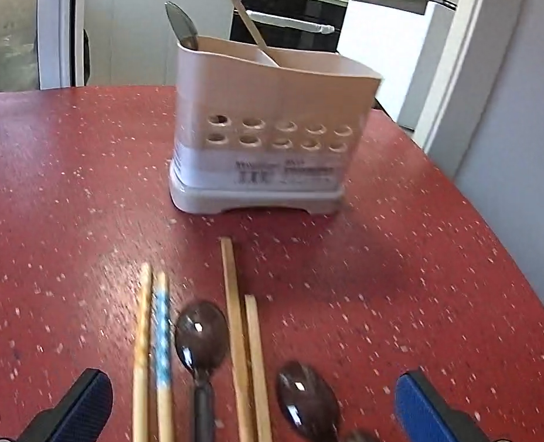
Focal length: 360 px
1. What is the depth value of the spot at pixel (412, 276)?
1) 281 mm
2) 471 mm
1
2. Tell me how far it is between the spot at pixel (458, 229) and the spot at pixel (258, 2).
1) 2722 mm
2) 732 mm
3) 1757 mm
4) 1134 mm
3
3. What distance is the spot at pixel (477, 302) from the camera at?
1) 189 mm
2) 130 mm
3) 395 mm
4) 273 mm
4
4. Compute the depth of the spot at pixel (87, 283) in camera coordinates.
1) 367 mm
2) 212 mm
2
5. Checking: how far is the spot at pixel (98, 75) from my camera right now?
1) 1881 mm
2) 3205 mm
1
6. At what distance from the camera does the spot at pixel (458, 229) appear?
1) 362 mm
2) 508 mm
1
